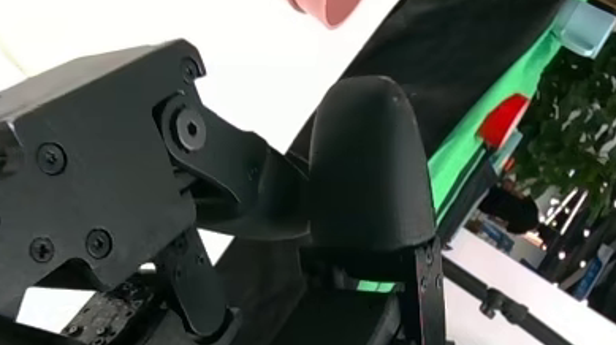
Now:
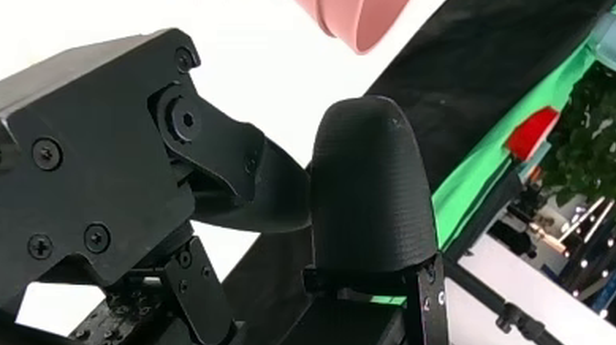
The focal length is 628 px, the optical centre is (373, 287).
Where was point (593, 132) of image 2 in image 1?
[562, 123]
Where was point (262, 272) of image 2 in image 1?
[243, 274]
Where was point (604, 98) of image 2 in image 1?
[571, 90]
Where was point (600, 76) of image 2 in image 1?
[566, 69]
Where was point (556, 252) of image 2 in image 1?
[534, 246]
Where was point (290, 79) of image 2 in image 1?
[261, 66]
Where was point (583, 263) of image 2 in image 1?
[561, 255]
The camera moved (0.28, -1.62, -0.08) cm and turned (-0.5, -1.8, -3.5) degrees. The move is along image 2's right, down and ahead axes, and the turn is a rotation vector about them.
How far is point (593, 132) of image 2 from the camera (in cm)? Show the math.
Match in image 1: (562, 123)
Lens distortion: small
With the camera's turn undone = (562, 123) rotated by (0.5, 1.8, 3.5) degrees = (594, 128)
Shift in y = 128 - 132 = -4 px, too small to triangulate
Depth: about 323.8 cm
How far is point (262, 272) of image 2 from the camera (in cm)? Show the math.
Match in image 1: (243, 274)
Lens distortion: small
With the camera's turn undone = (243, 274) rotated by (0.5, 1.8, 3.5) degrees = (265, 261)
Shift in y = 261 - 272 = -11 px
Pixels from centre = 261 - 287 = -26 px
Depth = (focal length * move down - pixels from centre * move ahead) / shift = (628 * (-1.62) - (-26) * (-0.08)) / (-11) = (-1017.36 - 2.08) / (-11) = -1019.44 / (-11) = 92.7 cm
